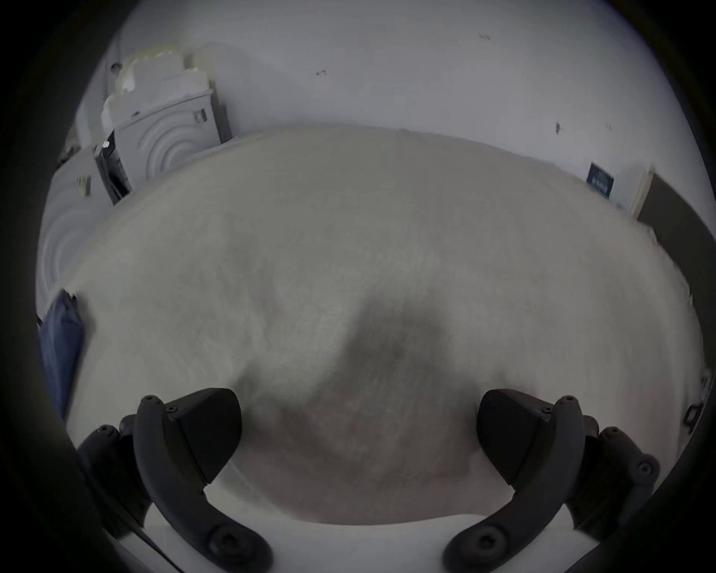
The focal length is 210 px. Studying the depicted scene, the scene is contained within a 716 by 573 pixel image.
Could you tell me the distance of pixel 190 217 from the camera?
0.565 feet

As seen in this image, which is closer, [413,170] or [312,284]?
[312,284]

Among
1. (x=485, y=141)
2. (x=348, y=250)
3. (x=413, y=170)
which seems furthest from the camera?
(x=485, y=141)

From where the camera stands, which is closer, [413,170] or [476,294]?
[476,294]

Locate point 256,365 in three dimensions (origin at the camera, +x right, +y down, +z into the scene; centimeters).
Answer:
(-4.4, 3.4, 8.1)

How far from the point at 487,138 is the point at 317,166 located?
0.778m

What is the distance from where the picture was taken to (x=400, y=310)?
10.0 cm

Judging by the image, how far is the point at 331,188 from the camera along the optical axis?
183mm

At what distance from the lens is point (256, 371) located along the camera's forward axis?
0.080 metres

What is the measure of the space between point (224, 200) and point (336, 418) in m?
0.232

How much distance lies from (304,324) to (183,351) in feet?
0.229

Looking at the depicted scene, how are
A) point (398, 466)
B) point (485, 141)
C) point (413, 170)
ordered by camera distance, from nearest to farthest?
point (398, 466) < point (413, 170) < point (485, 141)

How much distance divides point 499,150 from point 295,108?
862mm

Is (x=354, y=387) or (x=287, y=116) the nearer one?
(x=354, y=387)

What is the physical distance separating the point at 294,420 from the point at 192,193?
320 mm

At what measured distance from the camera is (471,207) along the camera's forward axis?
0.166m

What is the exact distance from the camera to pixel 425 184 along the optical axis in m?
0.194

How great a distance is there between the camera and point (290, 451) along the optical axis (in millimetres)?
60

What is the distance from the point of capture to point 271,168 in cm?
24.3

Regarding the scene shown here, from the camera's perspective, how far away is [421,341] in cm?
8.9

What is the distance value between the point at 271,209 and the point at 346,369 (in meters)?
0.146

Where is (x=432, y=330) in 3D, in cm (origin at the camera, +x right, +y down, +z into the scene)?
(3.4, 2.0, 9.3)

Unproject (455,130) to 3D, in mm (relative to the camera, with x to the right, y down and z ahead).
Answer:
(373, -606, 615)
